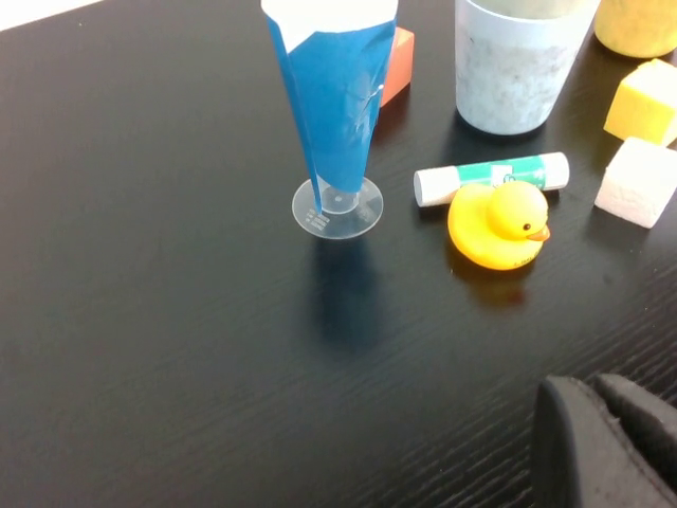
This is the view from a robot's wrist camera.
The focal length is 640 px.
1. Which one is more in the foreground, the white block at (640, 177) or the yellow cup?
The white block.
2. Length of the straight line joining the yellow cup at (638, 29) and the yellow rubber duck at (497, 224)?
Around 21.6 centimetres.
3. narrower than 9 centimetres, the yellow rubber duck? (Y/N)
Y.
